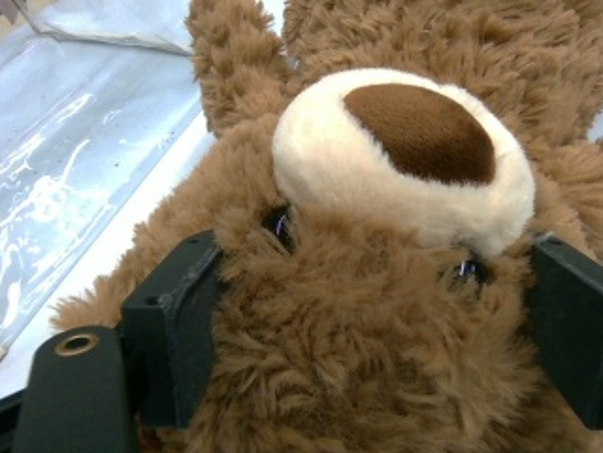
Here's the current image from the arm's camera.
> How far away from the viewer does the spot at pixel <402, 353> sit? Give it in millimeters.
Its depth is about 81mm.
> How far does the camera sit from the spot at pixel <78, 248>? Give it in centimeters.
22.9cm from the camera.
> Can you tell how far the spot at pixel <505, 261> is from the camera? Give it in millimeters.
Close to 87mm.
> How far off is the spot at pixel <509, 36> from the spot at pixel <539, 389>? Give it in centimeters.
It comes to 12.1cm.
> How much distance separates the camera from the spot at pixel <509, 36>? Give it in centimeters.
I'd say 14.2cm.
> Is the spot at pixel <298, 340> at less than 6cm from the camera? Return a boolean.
False
